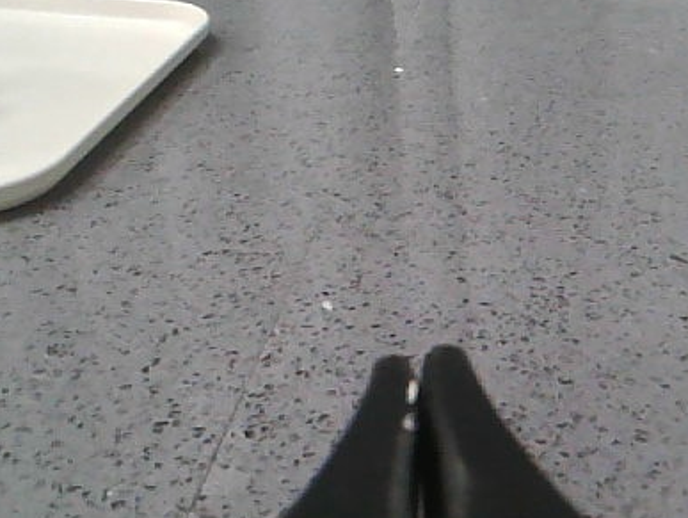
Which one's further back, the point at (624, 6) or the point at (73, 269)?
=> point at (624, 6)
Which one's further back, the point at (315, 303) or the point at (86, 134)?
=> point at (86, 134)
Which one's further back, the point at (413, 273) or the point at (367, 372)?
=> point at (413, 273)
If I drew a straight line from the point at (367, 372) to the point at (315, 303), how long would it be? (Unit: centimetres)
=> 3.5
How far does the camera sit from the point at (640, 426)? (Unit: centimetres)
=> 21.8
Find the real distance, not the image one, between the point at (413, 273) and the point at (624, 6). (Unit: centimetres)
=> 32.9
